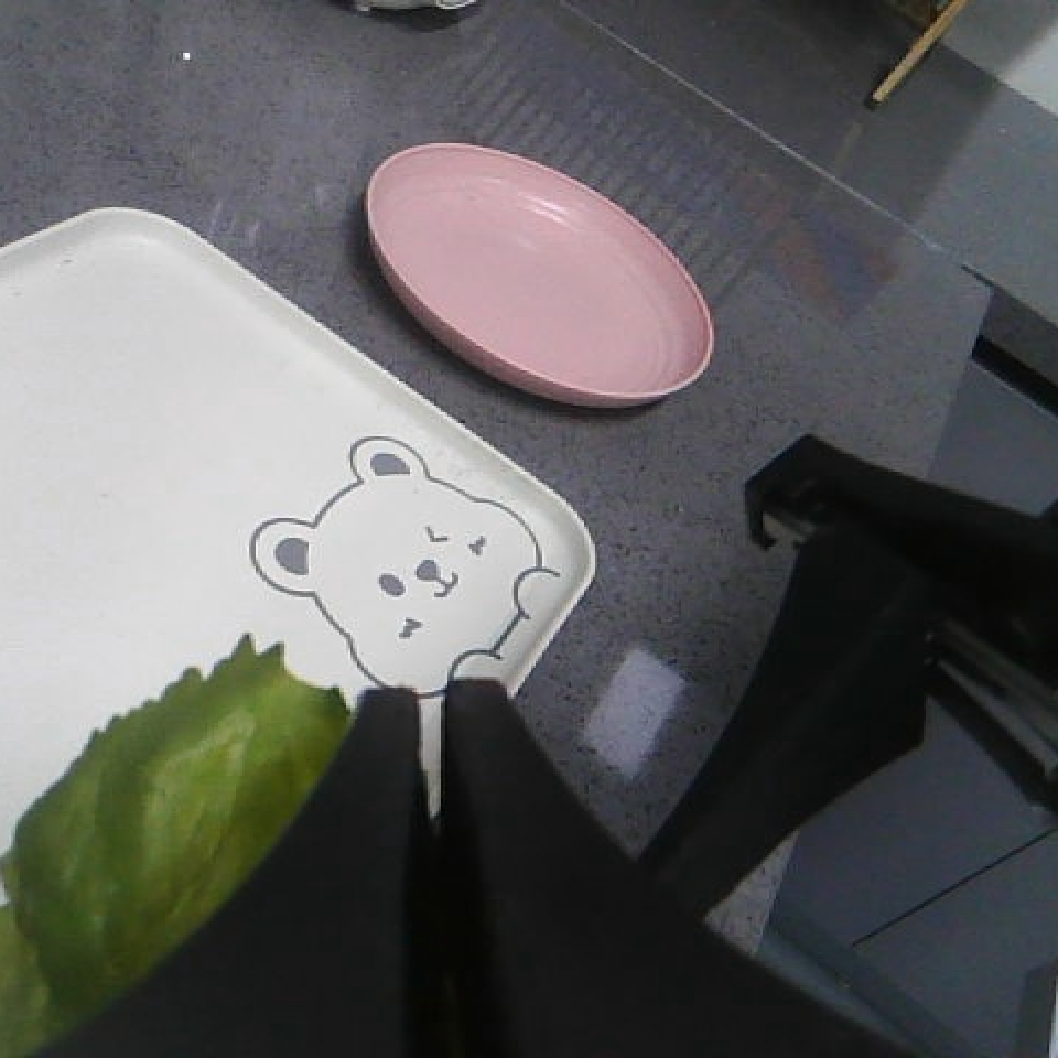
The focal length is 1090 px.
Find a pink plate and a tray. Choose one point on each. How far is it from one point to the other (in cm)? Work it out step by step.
Pink plate: pixel (532, 276), depth ~ 59.4 cm
Tray: pixel (82, 461), depth ~ 39.8 cm
Difference across the image ~ 21.2 cm
Depth difference = 59.4 - 39.8 = 19.6 cm
Straight-line distance = sqrt(difference across the image**2 + depth difference**2) = sqrt(21.2**2 + 19.6**2) = 28.9 cm
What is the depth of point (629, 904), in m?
0.075
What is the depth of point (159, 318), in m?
0.463
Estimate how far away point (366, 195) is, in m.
0.599
